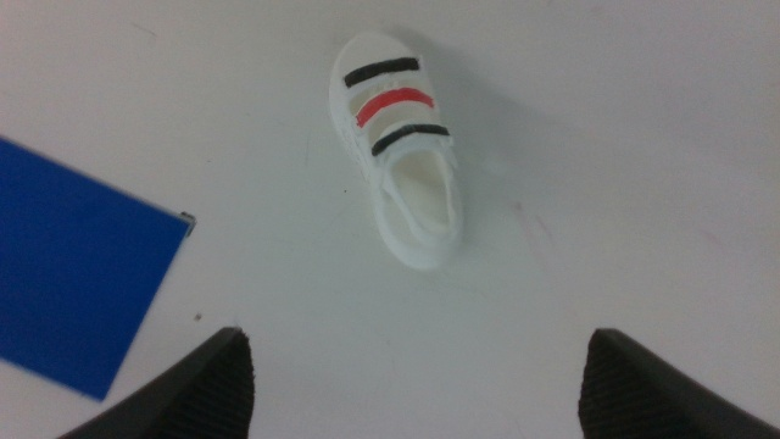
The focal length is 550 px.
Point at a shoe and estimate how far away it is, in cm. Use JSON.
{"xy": [400, 145], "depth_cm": 28.0}
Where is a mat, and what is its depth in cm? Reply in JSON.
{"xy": [73, 281], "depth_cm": 29.6}
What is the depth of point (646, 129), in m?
0.339
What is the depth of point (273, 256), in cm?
30.8
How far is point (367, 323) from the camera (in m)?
0.308
